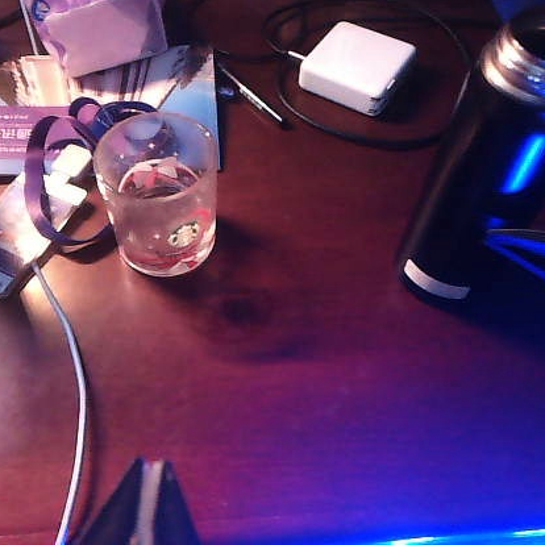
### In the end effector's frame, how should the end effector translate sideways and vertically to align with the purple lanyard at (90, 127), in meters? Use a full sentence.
To center the purple lanyard at (90, 127) on the tool axis, the gripper moves 0.093 m to the left and 0.086 m down.

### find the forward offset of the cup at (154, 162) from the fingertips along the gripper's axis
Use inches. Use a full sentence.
Looking down the gripper's axis, the fingertips are behind the cup at (154, 162) by 11.6 in.

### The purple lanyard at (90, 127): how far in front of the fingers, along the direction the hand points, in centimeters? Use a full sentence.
The axial distance from the jaws to the purple lanyard at (90, 127) is 41.0 cm.

